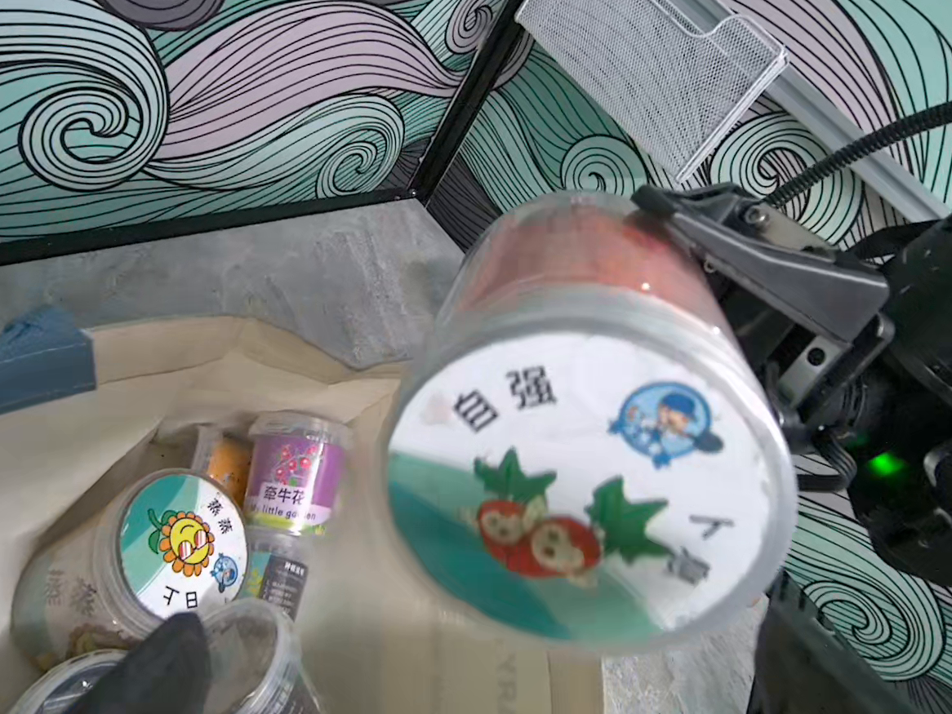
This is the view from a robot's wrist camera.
forward gap from the jaw tips along the gripper's pointing direction to the sunflower-sticker lid at (x=184, y=537): 148mm.
the sunflower-sticker lid at (x=184, y=537) sideways correction: Left by 158mm.
